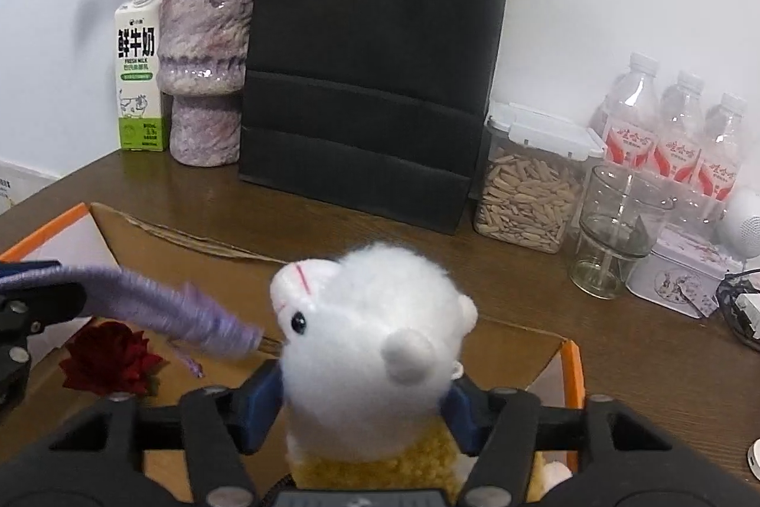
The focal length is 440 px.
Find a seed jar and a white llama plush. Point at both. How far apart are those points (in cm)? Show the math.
Seed jar: pixel (529, 194), depth ~ 40.7 cm
White llama plush: pixel (367, 330), depth ~ 10.9 cm
Offset across the image ~ 18.5 cm
Depth offset = 40.7 - 10.9 = 29.8 cm
Total distance = sqrt(offset across the image**2 + depth offset**2) = sqrt(18.5**2 + 29.8**2) = 35.1 cm
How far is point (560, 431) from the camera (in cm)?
8.7
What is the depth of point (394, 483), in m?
0.122
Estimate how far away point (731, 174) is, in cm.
36.3
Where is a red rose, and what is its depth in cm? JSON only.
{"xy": [110, 362], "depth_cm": 21.9}
